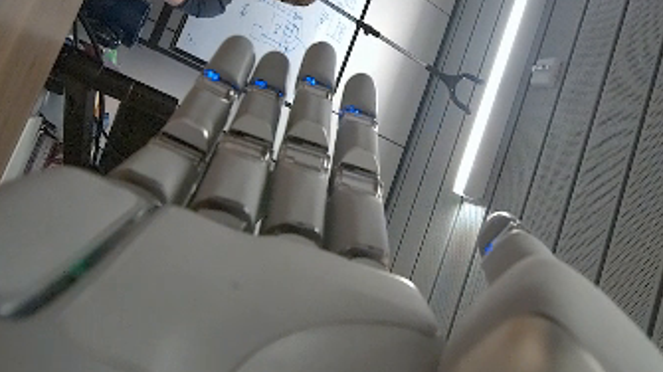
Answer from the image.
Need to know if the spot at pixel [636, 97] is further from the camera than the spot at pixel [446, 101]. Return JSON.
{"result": false}
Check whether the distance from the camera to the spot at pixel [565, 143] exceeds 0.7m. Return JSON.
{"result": true}
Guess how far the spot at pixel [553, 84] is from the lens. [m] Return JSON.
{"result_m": 1.86}
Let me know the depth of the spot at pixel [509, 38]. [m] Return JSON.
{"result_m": 2.02}
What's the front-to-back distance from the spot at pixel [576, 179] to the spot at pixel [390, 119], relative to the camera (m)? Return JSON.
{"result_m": 1.13}
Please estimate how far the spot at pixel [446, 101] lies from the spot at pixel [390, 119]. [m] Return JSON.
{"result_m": 0.38}
